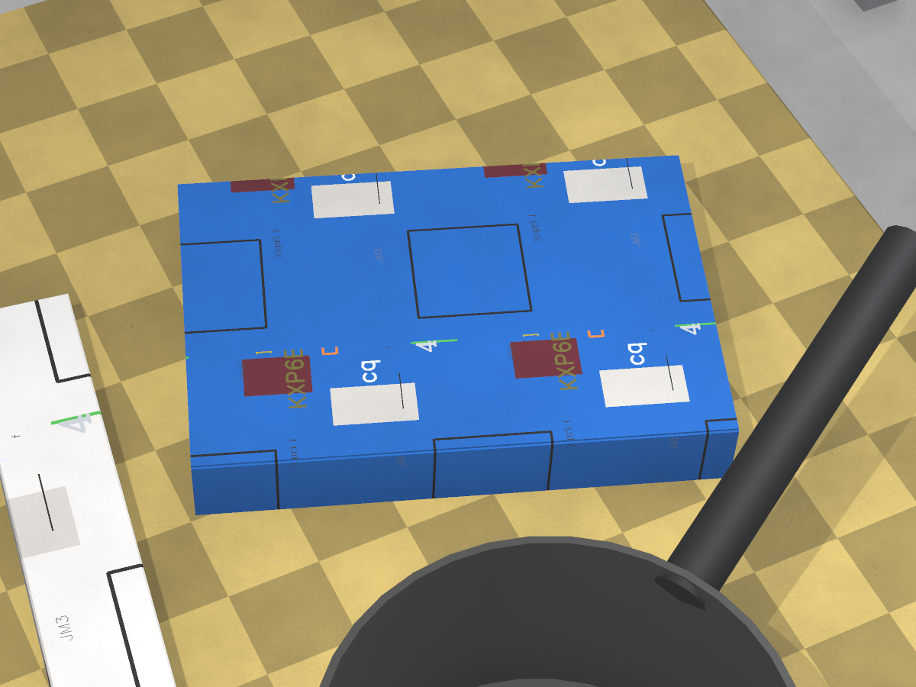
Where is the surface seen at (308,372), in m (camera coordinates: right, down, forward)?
(-0.061, 0.012, 0.982)

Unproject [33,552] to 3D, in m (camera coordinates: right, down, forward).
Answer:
(-0.162, 0.080, 0.920)

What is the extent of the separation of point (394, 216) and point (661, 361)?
0.135 m

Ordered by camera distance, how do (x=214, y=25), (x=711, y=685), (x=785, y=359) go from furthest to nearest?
1. (x=214, y=25)
2. (x=785, y=359)
3. (x=711, y=685)

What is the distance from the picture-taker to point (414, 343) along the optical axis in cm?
99.3

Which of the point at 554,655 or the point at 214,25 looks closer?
the point at 554,655

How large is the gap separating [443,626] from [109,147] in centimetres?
32.8

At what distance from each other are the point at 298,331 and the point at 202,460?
0.075 meters

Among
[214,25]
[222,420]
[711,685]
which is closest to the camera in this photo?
[711,685]

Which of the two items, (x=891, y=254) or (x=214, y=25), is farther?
(x=214, y=25)

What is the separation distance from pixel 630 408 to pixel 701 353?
0.042 metres

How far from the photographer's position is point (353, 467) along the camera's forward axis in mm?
963

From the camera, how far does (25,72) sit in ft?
3.699

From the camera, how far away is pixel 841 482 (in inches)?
39.26

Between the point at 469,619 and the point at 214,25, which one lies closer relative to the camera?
the point at 469,619

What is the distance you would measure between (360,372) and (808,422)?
197 millimetres

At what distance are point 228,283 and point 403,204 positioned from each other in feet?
0.282

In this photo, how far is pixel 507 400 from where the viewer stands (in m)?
0.977

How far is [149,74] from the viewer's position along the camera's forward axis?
3.705 ft

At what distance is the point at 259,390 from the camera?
976 millimetres

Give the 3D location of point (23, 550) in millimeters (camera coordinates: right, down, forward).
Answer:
(-166, 79, 921)

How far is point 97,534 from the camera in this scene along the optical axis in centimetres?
92.6

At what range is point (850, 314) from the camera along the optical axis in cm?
90.1
